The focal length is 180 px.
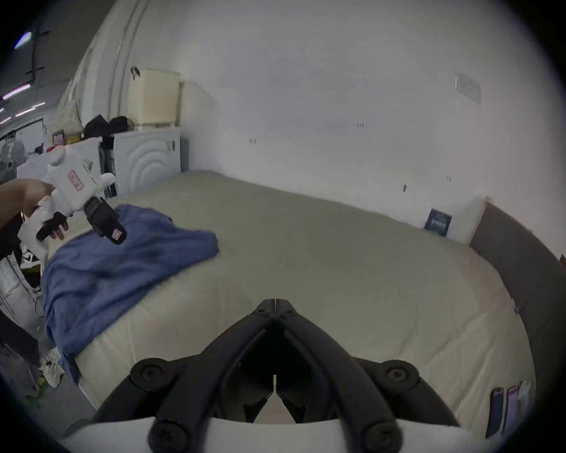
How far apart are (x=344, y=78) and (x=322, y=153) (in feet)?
1.543

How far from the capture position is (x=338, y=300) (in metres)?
0.357

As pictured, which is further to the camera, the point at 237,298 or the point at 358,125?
the point at 358,125

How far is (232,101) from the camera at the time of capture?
100.0 cm

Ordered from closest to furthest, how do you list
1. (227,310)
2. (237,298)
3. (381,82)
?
(227,310) < (237,298) < (381,82)

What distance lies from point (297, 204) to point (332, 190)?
1.008ft

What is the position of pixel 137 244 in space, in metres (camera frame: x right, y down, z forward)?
(-0.394, 0.051, 0.377)

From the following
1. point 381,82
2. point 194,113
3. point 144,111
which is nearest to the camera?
point 381,82

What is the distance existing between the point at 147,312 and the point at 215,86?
4.647 feet

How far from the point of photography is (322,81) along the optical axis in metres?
0.778

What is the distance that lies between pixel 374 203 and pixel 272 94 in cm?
90.6

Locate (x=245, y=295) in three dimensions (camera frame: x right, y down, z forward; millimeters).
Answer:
(-76, 140, 341)

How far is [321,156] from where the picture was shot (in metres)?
0.968

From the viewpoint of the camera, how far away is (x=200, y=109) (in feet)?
3.609

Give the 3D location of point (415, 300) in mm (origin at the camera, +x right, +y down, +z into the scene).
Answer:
(348, 194, 357)

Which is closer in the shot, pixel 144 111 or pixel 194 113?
pixel 144 111

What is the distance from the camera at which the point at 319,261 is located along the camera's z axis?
473mm

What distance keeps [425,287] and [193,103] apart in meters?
1.777

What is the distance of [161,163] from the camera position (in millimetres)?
1027

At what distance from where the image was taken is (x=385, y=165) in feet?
2.802

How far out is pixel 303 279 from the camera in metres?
0.404

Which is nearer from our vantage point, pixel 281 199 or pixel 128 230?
pixel 128 230

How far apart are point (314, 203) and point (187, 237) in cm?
64.8
